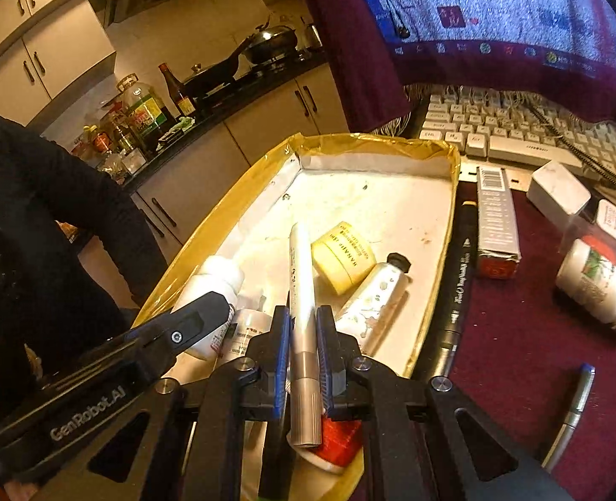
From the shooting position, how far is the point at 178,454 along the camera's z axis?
0.161 feet

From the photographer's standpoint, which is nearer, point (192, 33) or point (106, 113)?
point (106, 113)

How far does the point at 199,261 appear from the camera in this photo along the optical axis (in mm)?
211

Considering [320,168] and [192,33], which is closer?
[320,168]

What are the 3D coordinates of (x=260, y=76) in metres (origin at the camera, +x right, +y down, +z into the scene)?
(-0.194, -0.727, 0.910)

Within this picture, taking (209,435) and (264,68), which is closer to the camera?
(209,435)

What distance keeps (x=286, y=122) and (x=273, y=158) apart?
2.607 feet

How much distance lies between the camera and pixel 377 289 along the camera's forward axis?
14.4 centimetres

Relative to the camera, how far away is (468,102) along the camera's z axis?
0.22m

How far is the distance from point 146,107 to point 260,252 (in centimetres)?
86.7

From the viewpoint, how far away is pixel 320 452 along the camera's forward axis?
84 millimetres

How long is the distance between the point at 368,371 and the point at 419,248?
12.3 cm

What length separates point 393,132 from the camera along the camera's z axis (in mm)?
253

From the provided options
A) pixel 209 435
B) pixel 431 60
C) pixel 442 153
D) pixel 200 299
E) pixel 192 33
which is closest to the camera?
pixel 209 435

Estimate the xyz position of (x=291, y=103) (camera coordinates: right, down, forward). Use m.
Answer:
(-0.064, -0.586, 0.924)

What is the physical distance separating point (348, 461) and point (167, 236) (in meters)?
0.83

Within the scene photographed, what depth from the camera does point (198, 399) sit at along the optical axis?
6.6 centimetres

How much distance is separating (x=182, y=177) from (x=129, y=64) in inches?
27.11

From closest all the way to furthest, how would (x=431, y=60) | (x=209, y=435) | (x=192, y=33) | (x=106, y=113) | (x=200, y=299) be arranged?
1. (x=209, y=435)
2. (x=200, y=299)
3. (x=431, y=60)
4. (x=106, y=113)
5. (x=192, y=33)

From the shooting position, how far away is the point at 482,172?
164 millimetres

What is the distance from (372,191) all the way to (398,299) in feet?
0.40

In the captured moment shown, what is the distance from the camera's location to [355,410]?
0.07 metres

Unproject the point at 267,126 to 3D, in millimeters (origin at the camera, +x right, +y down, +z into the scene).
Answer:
(-149, -461, 891)
